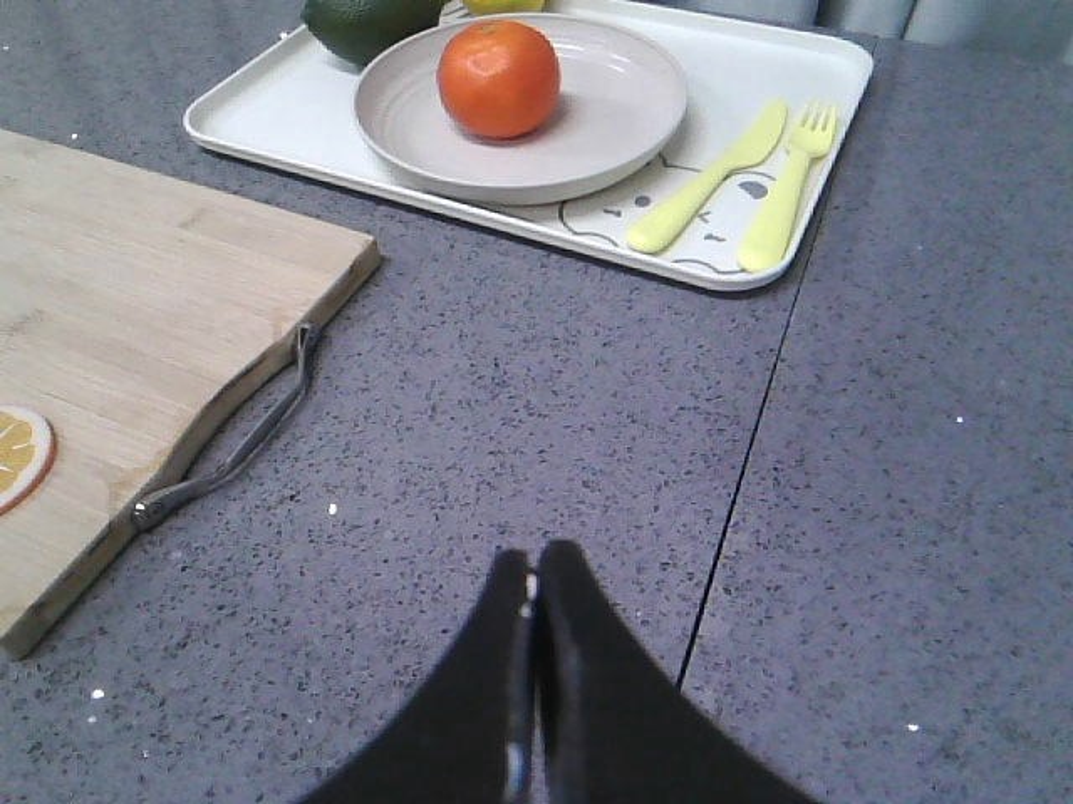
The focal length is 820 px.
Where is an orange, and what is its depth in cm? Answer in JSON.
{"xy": [497, 74], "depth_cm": 45.7}
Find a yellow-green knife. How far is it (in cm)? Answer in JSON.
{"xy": [654, 233], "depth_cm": 42.6}
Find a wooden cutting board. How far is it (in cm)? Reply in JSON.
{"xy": [158, 293], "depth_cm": 40.0}
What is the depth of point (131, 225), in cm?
43.6
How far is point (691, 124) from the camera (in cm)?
50.8
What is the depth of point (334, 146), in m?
0.506
